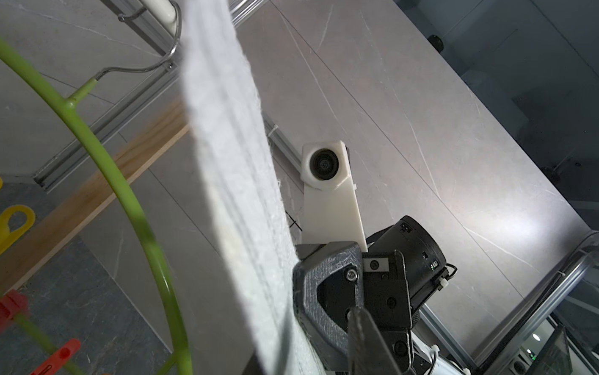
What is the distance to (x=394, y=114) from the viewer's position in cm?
70.0

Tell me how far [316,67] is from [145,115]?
450mm

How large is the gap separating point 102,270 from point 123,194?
591 millimetres

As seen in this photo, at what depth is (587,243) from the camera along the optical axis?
66.1cm

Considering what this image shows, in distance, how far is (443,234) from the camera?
0.68 metres

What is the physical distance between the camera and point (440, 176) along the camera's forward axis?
685mm

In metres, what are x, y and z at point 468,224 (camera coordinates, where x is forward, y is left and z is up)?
(0.675, -0.418, -0.085)

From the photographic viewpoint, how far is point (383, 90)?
70.4cm

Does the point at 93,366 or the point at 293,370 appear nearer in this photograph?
the point at 293,370

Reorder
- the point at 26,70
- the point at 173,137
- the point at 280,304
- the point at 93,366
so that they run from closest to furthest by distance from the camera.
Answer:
the point at 280,304 → the point at 26,70 → the point at 173,137 → the point at 93,366

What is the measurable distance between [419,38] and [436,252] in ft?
2.13

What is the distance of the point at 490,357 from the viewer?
641mm

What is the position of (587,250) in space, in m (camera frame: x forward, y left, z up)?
(0.657, -0.712, -0.145)

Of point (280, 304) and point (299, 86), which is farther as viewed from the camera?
point (299, 86)

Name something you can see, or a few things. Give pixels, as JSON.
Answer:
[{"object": "hanger", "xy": [107, 165]}]

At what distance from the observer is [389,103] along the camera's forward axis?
70.1 cm

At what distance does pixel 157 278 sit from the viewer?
0.626 feet

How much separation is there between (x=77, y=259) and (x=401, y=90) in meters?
0.81
